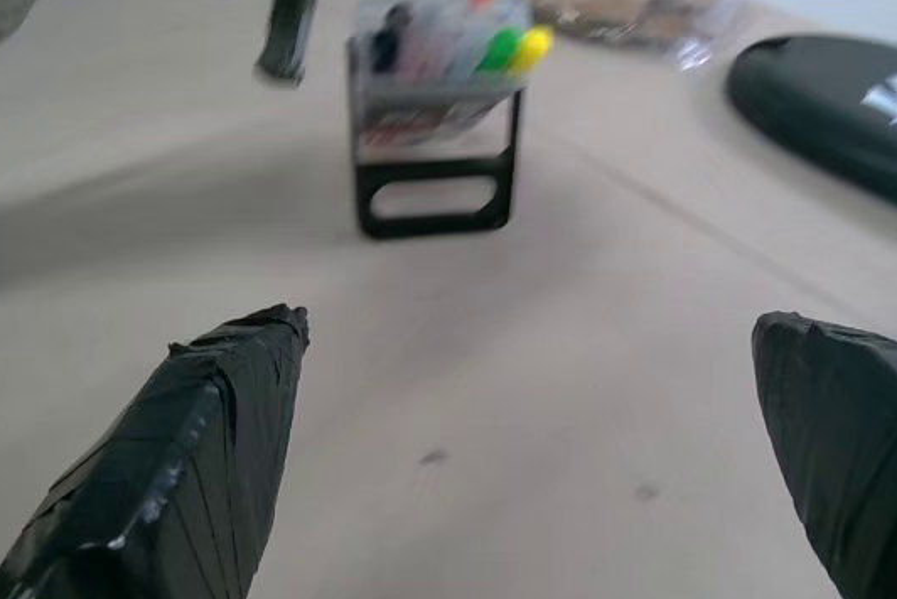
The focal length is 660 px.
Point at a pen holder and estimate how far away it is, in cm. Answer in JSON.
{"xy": [408, 127], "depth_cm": 28.3}
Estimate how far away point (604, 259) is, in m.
0.303
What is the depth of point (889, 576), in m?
0.068
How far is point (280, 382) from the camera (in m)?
0.091
